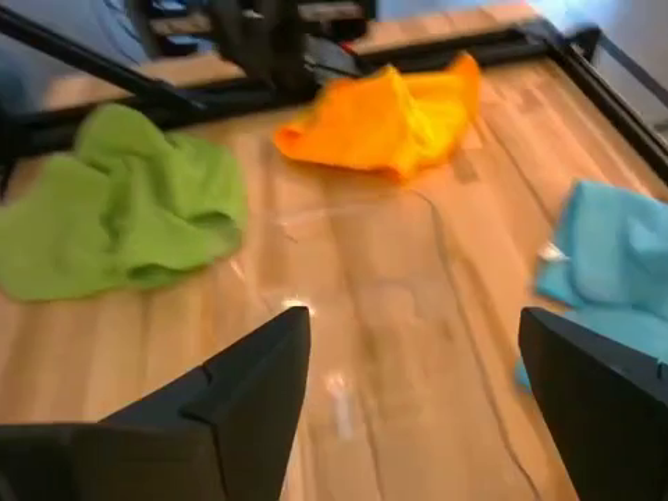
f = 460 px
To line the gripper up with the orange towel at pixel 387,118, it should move 9 mm to the left and 17 mm up.
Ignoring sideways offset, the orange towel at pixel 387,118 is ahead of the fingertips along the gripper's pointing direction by 433 mm.
